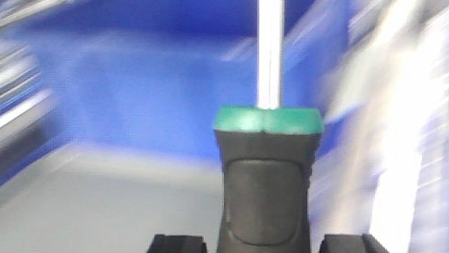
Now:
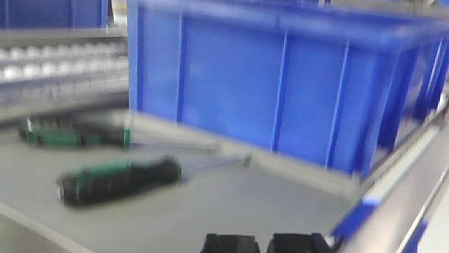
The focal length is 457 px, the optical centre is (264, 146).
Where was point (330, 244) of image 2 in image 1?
out of view
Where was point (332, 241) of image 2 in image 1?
out of view
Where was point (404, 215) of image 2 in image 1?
[350, 206]
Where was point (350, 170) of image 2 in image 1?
hidden
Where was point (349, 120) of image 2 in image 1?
hidden
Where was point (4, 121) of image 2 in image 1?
out of view
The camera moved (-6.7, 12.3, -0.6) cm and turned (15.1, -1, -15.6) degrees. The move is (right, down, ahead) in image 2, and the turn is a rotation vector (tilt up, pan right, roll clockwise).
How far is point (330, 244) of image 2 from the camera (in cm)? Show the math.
In image 1: out of view, so can't triangulate
Depth ≈ 34.4 cm
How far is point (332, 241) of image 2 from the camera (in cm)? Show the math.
In image 1: out of view, so can't triangulate
Depth ≈ 34.9 cm
